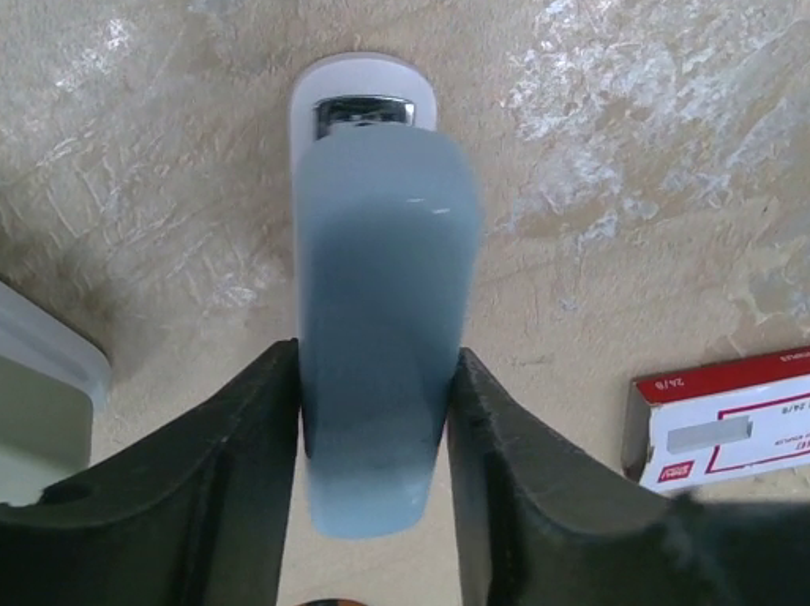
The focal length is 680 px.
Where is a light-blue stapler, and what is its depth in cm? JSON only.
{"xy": [386, 305], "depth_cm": 10.7}
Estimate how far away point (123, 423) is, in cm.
17.8
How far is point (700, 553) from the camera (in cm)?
3.2
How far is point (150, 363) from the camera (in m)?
0.169
